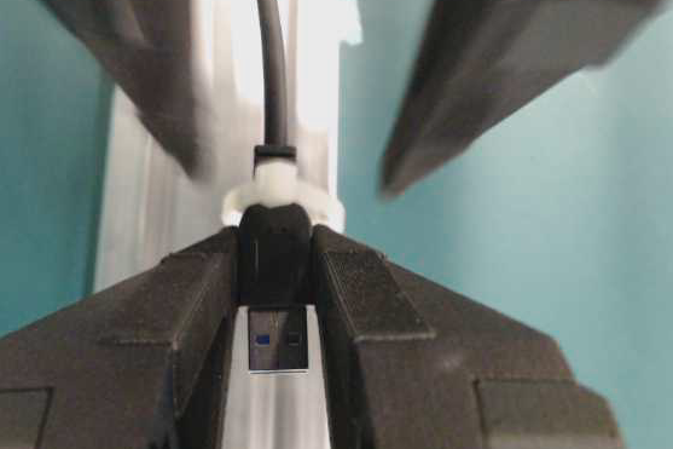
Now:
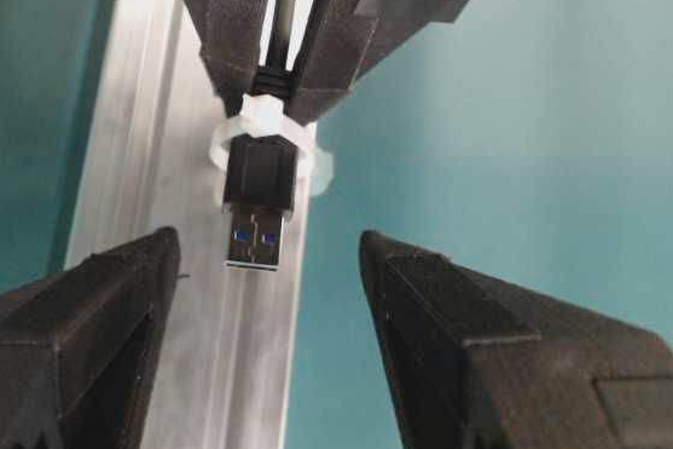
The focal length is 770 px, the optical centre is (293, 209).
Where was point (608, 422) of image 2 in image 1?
on the gripper
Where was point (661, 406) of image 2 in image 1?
on the gripper
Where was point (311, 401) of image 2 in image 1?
out of view
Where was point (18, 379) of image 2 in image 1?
on the gripper
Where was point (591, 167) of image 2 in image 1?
out of view
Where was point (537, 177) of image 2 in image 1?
out of view
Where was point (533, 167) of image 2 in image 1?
out of view
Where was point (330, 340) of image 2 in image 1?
out of view
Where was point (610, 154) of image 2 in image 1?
out of view
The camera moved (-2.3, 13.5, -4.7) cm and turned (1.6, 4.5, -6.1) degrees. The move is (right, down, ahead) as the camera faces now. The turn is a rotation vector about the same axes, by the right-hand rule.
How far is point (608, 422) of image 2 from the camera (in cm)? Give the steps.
Match in image 1: it moves with the camera, so can't triangulate
Depth ≈ 7.3 cm
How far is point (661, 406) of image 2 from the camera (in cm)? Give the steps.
Match in image 1: it moves with the camera, so can't triangulate
Depth ≈ 7.5 cm
